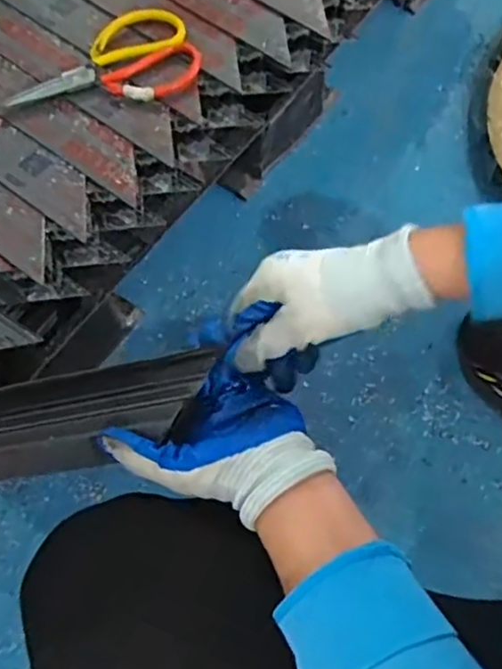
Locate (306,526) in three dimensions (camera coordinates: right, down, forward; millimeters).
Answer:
(32, 109, 375)

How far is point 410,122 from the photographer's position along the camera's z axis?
0.97 m

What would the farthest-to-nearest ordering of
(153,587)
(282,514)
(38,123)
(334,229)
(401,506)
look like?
(334,229)
(401,506)
(38,123)
(153,587)
(282,514)

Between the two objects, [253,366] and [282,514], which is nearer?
[282,514]

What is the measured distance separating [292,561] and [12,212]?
0.43m

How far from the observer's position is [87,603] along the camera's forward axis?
410mm

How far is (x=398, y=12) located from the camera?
1048 millimetres

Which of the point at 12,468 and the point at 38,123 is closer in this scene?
the point at 12,468

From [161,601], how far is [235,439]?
0.377ft

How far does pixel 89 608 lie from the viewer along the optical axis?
0.41 metres

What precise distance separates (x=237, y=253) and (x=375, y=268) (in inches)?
20.33

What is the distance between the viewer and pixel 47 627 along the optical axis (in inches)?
15.53

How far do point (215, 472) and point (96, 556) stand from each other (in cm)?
9.9

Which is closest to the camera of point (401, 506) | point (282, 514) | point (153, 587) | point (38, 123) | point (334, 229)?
point (282, 514)

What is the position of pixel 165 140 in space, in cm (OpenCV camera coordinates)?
(-8.6, -19.4, 66.5)

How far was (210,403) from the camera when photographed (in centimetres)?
47.4

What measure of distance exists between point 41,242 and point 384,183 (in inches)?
20.82

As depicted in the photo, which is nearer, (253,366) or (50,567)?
(50,567)

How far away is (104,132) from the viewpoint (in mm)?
662

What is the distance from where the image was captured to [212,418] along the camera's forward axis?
46.4 centimetres

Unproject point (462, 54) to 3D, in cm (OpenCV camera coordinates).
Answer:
(33.1, -43.8, 103.1)

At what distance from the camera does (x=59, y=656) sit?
38.8 cm

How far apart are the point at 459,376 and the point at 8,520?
1.914ft
